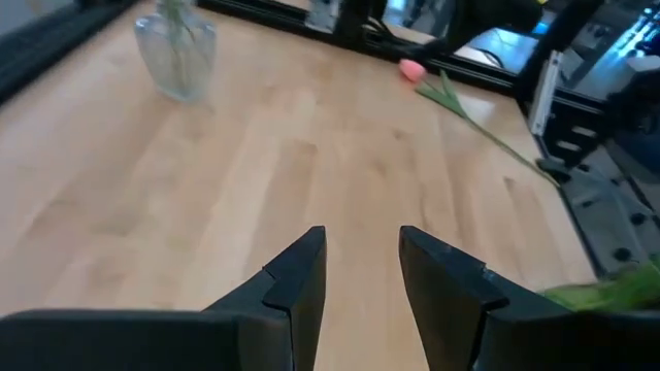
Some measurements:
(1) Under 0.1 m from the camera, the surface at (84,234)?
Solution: nope
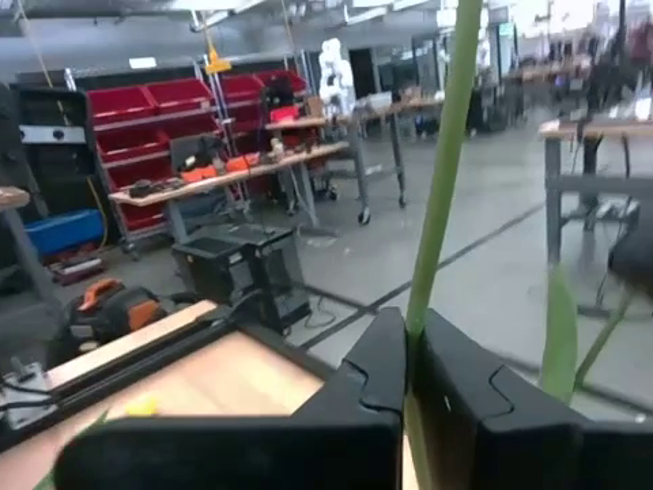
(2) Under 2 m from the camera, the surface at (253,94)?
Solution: nope
